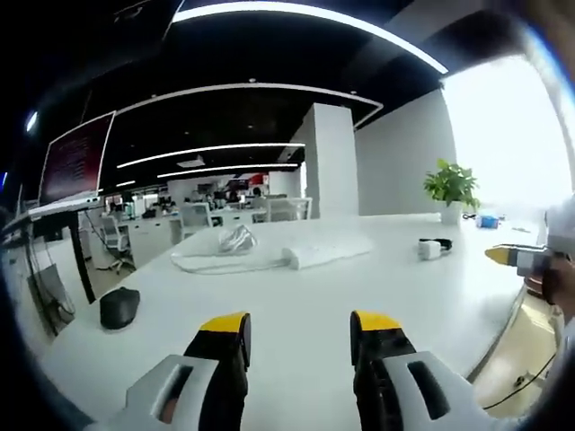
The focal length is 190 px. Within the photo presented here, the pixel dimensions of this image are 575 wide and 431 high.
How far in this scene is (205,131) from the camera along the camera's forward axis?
364.2 cm

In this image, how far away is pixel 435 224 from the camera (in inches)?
29.54

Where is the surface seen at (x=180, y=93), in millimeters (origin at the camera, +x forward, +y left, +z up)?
(2095, 1869, 2128)

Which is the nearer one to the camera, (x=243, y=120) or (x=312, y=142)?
(x=312, y=142)

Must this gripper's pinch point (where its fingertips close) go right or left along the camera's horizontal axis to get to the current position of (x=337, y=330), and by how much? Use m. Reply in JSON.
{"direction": "right", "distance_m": 0.047}

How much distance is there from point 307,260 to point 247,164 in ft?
16.459

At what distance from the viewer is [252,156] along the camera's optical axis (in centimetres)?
503.1

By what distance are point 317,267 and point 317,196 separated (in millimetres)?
2792

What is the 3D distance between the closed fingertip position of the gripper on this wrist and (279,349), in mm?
78

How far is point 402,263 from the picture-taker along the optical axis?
337 millimetres

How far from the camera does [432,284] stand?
23.7 cm

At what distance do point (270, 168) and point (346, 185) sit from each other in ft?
8.721

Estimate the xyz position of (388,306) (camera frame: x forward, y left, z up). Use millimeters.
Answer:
(208, -120, -105)

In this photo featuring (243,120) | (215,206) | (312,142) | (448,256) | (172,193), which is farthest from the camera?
(172,193)

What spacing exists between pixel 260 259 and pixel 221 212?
2146 mm

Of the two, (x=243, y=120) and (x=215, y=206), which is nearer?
(x=215, y=206)

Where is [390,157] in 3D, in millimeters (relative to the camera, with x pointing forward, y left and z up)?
(2904, -1669, 1191)

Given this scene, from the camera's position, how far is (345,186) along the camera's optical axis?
10.148ft

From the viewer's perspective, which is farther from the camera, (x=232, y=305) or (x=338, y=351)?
(x=232, y=305)

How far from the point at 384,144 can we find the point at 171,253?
3.598m

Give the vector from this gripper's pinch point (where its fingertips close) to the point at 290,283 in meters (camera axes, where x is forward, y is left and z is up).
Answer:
(0.170, 0.005, -0.042)

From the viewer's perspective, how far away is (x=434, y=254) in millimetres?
331

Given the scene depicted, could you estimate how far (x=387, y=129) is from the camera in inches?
111.88

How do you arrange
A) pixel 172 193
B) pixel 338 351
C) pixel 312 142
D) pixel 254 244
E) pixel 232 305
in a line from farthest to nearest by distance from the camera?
pixel 172 193, pixel 312 142, pixel 254 244, pixel 232 305, pixel 338 351

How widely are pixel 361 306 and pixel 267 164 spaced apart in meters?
5.250

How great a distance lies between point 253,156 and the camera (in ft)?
16.511

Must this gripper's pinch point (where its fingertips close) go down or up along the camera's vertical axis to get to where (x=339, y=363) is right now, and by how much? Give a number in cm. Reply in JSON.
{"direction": "down", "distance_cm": 7.1}
